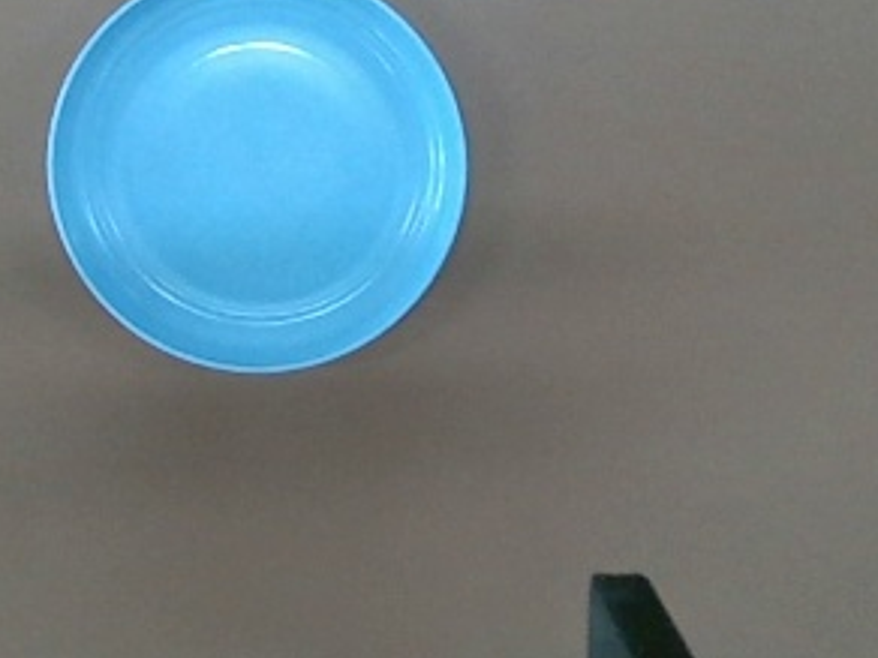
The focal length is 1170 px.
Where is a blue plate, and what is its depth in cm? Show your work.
Location: (254, 169)
Endpoints: (46, 168), (467, 168)
Span in pixels = 467 - 46 = 421 px
True span ≈ 19.9 cm
Depth = focal length * true span / span in pixels = 1170 * 19.9 / 421 = 55.3 cm
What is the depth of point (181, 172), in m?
0.57
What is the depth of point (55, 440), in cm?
59.3
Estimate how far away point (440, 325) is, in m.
0.59
